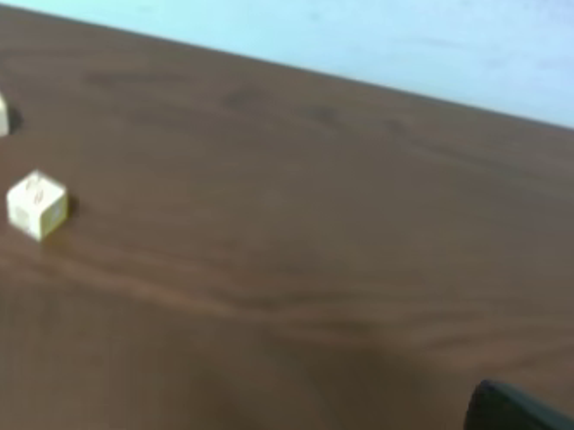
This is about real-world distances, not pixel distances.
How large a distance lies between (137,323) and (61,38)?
35.3 centimetres

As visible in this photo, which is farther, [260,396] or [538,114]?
[538,114]

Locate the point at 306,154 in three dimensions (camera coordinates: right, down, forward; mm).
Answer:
(16, -56, 530)

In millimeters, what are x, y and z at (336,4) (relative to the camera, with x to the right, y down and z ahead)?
(50, -226, 623)

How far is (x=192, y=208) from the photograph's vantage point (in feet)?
1.45

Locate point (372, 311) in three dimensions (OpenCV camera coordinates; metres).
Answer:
(0.060, 0.070, 0.422)

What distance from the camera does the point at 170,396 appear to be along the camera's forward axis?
0.33m

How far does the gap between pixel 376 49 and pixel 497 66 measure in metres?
0.14

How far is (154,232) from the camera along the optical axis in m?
0.41

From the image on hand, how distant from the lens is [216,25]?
0.63 m

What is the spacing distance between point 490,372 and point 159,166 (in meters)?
0.29

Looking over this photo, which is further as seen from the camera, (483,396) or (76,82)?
(76,82)

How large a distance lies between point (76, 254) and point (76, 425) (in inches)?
4.89

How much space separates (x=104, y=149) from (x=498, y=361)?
0.34 metres

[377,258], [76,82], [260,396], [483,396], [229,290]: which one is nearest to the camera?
[483,396]

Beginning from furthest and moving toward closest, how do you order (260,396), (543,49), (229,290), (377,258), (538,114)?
(538,114) > (543,49) > (377,258) > (229,290) > (260,396)

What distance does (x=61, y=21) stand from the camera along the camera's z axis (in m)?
0.58

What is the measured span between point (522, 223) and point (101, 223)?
37.4 centimetres

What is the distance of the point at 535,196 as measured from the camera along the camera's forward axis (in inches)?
22.84

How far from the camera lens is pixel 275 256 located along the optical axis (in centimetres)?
43.1

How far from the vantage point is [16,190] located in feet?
1.19

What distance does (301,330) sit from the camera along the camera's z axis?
0.39 metres

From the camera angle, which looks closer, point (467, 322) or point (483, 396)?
point (483, 396)
